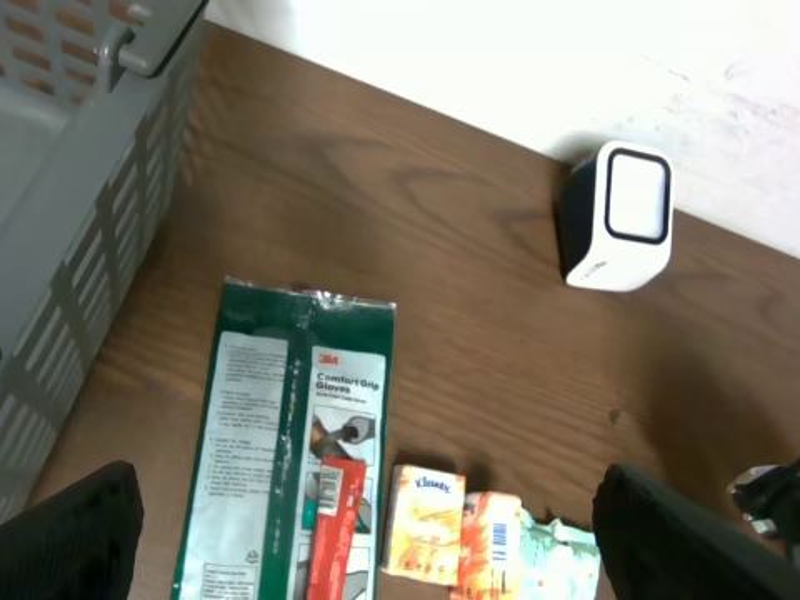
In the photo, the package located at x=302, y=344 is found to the left of the gripper.
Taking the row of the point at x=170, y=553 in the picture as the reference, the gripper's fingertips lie above it.
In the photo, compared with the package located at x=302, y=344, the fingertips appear lower.
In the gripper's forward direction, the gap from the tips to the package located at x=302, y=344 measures 29.5 cm.
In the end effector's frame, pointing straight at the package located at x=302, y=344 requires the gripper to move down.
